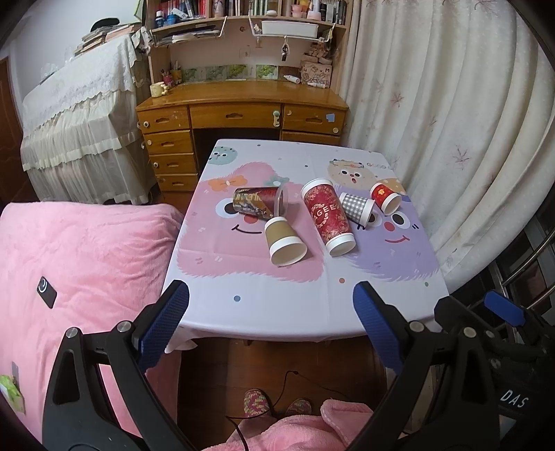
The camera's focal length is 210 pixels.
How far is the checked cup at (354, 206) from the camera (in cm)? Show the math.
Physical size ≈ 6.7 cm
Opposite edges: (351, 221), (358, 195)
Apparent size = sqrt((358 - 351)^2 + (221 - 195)^2) = 27 px
Distance = focal length * physical size / apparent size = 210 * 6.7 / 27 = 52.1 cm
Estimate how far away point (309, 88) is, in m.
1.276
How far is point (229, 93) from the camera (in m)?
1.096
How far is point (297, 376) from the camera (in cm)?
82.0
